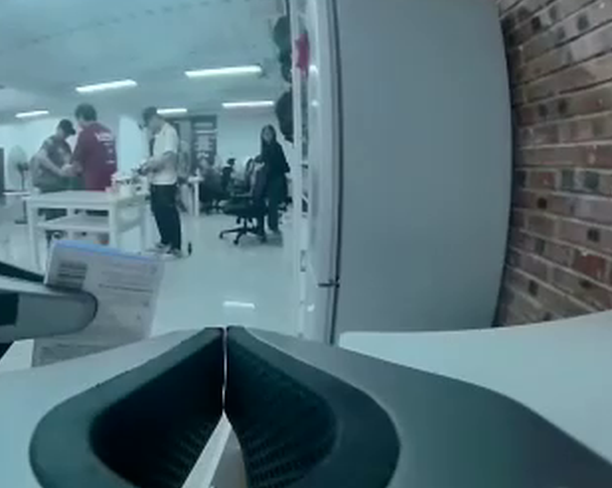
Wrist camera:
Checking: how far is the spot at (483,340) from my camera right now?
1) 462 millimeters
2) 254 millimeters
1)
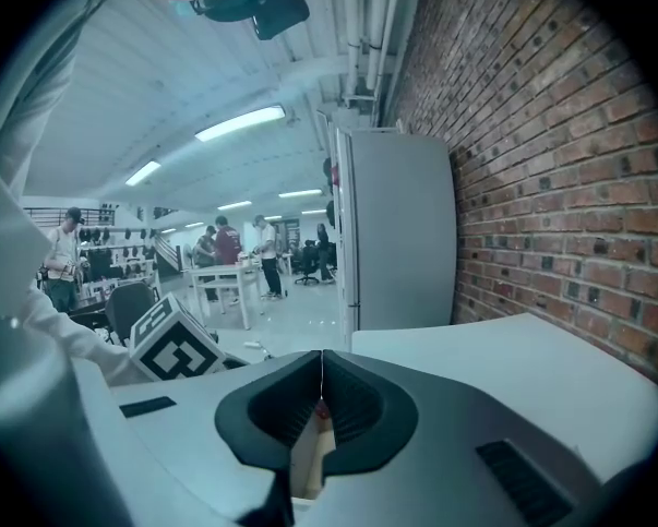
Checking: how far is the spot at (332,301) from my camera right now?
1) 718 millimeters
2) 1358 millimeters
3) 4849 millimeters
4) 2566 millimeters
4)
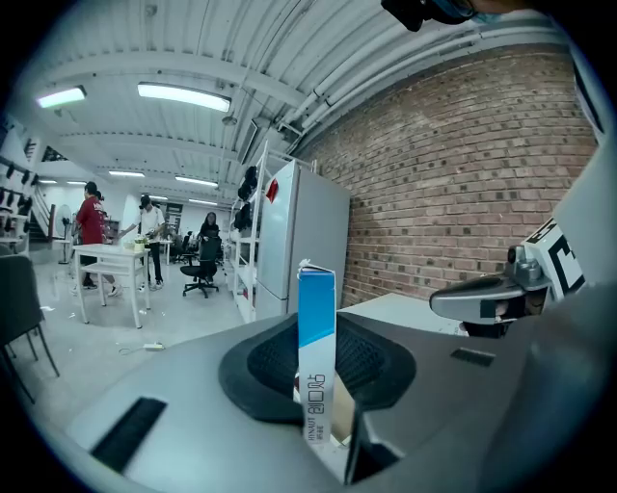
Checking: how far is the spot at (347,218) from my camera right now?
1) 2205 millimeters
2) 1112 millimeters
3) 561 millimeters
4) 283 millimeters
2)
